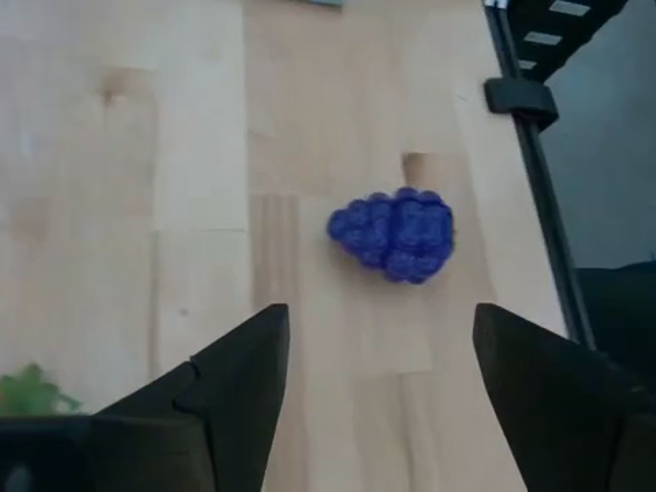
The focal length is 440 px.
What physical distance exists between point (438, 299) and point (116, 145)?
19.1 cm

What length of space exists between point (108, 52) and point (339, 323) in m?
0.197

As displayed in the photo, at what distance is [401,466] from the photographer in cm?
21.1

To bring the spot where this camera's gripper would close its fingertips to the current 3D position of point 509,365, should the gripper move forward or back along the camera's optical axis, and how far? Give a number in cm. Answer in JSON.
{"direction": "back", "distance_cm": 2.3}

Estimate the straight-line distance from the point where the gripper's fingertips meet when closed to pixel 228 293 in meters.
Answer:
0.128

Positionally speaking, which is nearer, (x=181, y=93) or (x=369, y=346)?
(x=369, y=346)

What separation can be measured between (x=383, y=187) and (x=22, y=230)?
0.606 feet

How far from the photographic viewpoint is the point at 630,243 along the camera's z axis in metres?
1.223

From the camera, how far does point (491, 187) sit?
0.283 metres

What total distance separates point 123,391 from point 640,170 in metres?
1.591

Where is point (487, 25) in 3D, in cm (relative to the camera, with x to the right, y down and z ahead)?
(12.4, -17.1, 33.7)

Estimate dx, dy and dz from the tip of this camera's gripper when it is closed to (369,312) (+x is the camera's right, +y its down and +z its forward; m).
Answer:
(0.008, 0.015, 0.125)

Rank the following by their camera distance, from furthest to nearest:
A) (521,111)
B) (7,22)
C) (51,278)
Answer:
(521,111) → (7,22) → (51,278)

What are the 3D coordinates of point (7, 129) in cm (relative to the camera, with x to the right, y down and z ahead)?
(-15.8, -5.8, 22.3)

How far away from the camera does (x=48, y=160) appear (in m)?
0.223

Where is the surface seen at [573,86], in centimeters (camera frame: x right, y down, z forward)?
(79.5, -51.6, 139.6)

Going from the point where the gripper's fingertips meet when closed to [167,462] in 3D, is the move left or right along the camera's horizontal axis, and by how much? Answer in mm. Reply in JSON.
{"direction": "left", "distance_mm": 32}

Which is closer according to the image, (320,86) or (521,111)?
(320,86)

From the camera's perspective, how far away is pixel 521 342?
0.081 m

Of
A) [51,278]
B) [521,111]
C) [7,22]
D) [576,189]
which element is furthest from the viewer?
[576,189]

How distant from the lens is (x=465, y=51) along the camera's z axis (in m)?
0.321

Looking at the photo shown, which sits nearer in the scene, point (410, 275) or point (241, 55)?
point (410, 275)

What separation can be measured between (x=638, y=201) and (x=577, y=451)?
152.8cm

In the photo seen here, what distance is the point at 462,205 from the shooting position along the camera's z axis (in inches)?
10.73

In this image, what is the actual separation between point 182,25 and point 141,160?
96 millimetres

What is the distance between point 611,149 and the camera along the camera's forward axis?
134.0 cm

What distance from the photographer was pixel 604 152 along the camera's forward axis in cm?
132.9
